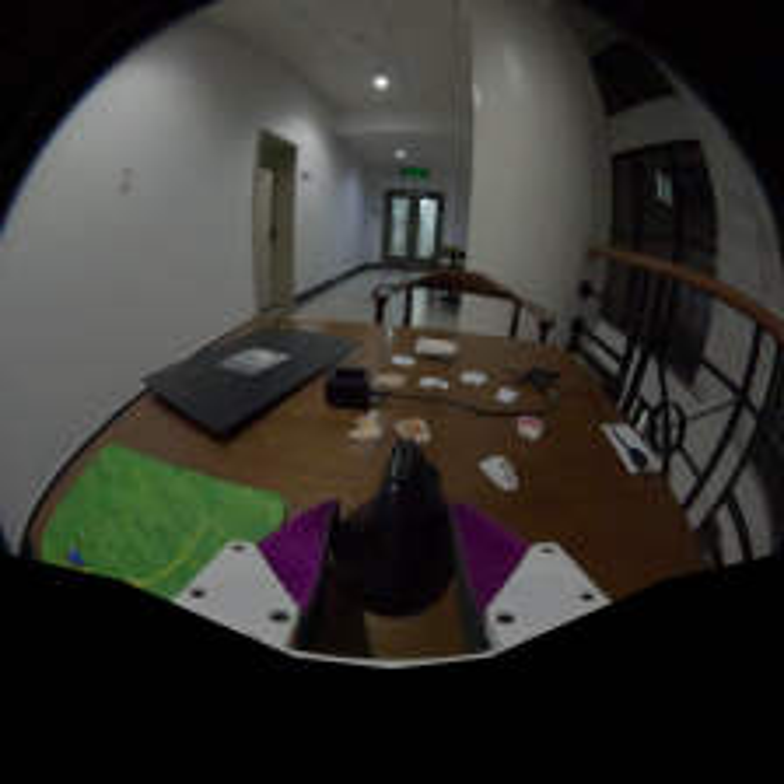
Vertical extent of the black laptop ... 0.7 inches.
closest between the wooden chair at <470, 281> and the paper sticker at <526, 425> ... The paper sticker.
